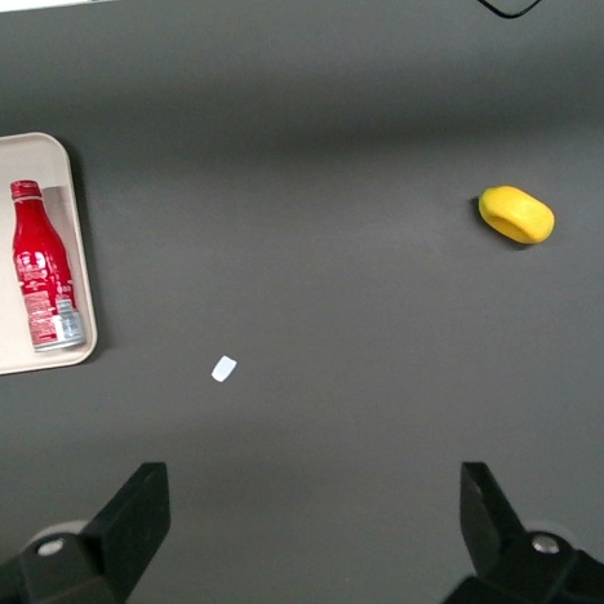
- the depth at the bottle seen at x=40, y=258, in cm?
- Around 55.1 centimetres.
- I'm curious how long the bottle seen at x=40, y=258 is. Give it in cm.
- 19.3 centimetres, roughly.
